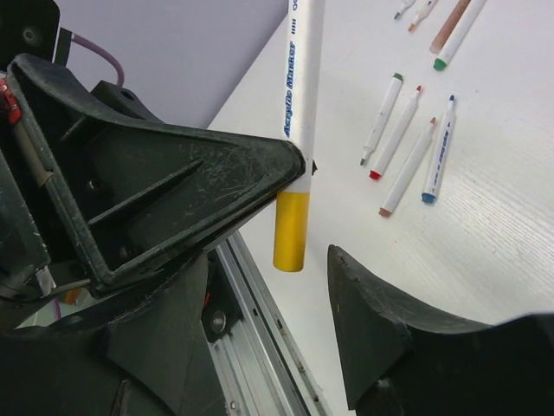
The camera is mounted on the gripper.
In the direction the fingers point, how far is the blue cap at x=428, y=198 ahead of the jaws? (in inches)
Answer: 5.3 inches
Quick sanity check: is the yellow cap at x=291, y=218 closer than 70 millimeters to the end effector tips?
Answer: Yes
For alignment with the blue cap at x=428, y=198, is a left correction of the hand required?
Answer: No
